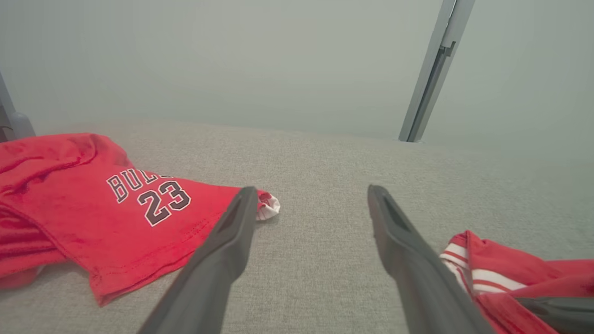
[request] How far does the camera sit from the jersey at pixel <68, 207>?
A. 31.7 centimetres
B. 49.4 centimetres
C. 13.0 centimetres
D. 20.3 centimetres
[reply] D
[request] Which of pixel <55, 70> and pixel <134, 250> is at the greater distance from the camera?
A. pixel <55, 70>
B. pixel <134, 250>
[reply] A
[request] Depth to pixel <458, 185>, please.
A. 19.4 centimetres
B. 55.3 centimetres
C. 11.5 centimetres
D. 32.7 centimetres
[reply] D
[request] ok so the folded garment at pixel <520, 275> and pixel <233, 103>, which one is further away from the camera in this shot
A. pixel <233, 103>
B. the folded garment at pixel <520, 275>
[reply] A
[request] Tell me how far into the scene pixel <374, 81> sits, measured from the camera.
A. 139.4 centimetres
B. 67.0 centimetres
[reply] B
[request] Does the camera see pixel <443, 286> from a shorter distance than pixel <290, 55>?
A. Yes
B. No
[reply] A
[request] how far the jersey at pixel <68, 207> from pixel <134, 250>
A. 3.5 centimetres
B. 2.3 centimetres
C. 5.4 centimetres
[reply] C
